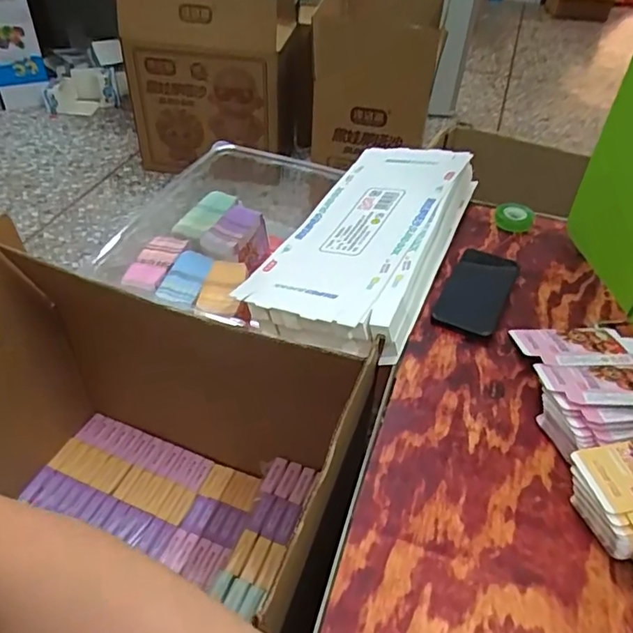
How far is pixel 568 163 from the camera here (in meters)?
1.217

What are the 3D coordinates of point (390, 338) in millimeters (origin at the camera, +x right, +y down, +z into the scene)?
(84, 25, 631)

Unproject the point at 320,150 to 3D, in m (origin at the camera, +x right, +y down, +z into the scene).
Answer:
(0.012, -0.499, 1.669)

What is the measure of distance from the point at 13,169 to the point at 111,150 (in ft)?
1.196

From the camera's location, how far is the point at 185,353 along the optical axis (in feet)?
2.468

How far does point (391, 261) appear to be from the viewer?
2.310 ft

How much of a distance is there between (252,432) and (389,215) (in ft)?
1.328

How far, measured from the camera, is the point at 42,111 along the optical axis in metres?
2.464

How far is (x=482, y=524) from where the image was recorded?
506 mm

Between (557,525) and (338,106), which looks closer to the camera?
(557,525)

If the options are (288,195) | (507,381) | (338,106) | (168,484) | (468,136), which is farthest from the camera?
(288,195)

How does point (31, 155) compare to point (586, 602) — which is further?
point (31, 155)

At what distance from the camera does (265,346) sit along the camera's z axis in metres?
0.657

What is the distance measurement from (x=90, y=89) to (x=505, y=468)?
8.216ft

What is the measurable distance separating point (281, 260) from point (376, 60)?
1.002 m

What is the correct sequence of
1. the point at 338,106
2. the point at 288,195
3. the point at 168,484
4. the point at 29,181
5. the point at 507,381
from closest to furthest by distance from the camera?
1. the point at 507,381
2. the point at 168,484
3. the point at 338,106
4. the point at 288,195
5. the point at 29,181

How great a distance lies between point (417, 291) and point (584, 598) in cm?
36.8

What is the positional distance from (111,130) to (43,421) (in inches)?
67.82

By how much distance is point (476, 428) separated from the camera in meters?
0.583

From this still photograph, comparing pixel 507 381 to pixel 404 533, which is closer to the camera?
pixel 404 533

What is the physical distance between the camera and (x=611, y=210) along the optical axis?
0.803m

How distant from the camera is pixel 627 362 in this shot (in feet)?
2.040

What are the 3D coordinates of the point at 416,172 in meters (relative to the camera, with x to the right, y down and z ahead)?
(0.154, -0.222, 0.858)
